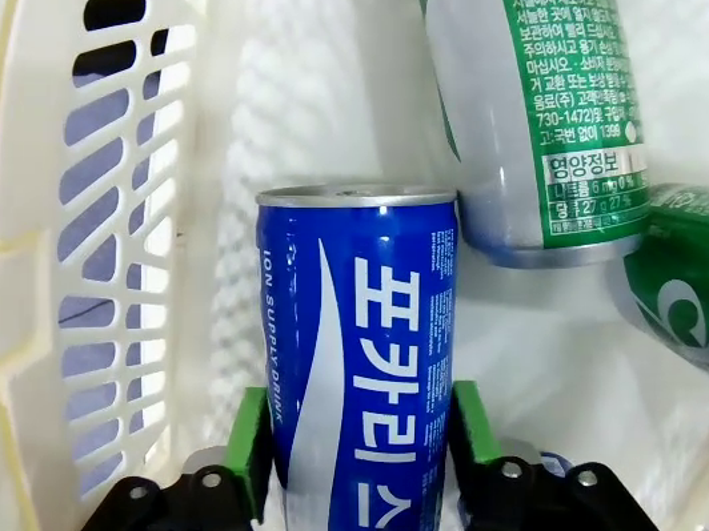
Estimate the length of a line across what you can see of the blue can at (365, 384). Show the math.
Real span ≈ 4.7 cm
Opposite edges: (267, 384), (451, 384)
Span in pixels = 451 − 267 = 184 px
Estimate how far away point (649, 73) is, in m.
0.135
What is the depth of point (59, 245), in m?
0.079
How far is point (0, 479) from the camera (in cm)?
6.3
